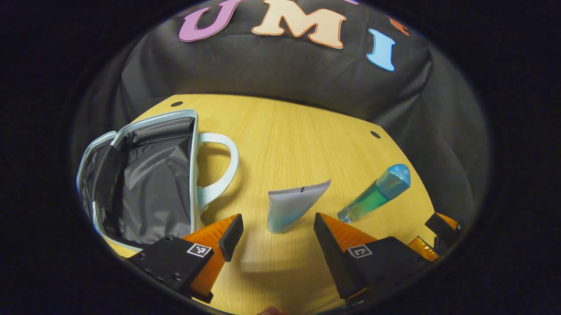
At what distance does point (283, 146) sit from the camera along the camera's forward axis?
322 mm

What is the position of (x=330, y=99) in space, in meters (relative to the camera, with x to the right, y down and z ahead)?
(0.205, -0.281, 0.500)

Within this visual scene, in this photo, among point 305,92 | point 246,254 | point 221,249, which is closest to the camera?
point 221,249

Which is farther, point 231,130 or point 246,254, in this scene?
point 231,130

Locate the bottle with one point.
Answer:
(377,197)

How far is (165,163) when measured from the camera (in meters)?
0.206

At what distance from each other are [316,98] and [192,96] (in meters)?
0.558

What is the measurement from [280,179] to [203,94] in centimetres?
58.3

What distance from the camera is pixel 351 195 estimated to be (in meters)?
0.249

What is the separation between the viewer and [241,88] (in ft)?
1.609

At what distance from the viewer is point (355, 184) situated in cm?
27.0

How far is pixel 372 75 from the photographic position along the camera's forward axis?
386 millimetres

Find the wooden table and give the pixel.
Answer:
(285,131)

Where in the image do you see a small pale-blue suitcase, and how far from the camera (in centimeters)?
(193, 175), 15.0 centimeters

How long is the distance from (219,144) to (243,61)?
413 mm

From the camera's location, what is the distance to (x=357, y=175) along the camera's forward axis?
0.959ft

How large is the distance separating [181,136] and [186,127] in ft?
0.091

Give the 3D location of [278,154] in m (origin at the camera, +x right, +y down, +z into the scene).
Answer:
(-0.005, -0.012, 0.300)

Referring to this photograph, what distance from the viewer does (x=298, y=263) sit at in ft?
0.478

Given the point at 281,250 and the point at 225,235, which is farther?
the point at 281,250
